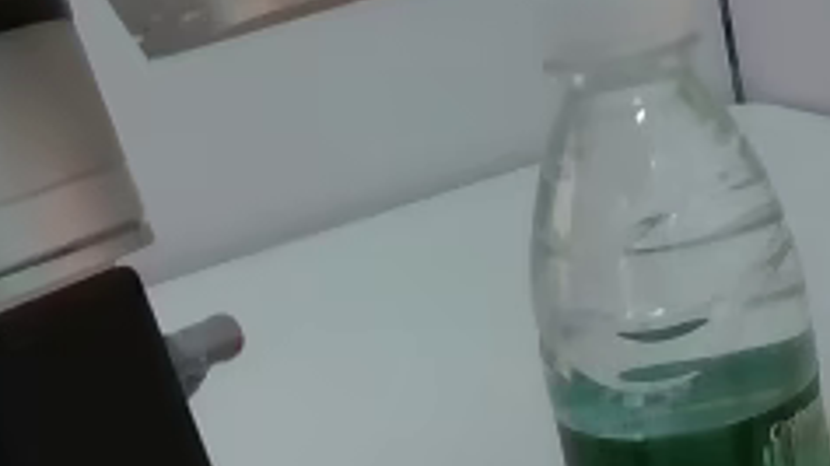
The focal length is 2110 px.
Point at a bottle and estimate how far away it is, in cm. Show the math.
Location: (667, 275)
Opposite edges: (549, 376), (811, 332)
Size in the image = √((811 - 549)² + (376 - 332)²) = 266 px
Real size ≈ 5.7 cm
Distance = focal length · real size / size in the image = 2110 · 5.7 / 266 = 45.2 cm
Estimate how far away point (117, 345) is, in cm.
35.9
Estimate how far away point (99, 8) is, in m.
0.943
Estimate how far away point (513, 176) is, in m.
1.023
